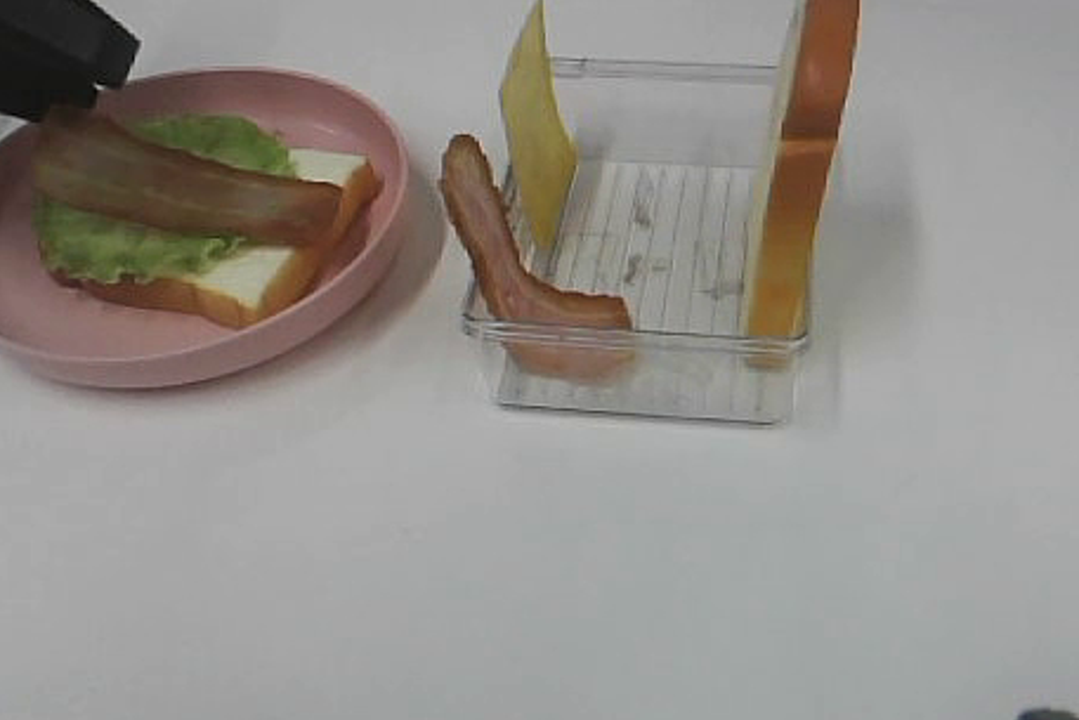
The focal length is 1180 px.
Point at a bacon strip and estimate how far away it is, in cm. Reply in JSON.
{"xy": [93, 164], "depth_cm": 50.2}
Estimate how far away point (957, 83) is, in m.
0.616
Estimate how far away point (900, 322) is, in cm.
50.4
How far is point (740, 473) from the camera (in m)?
0.452
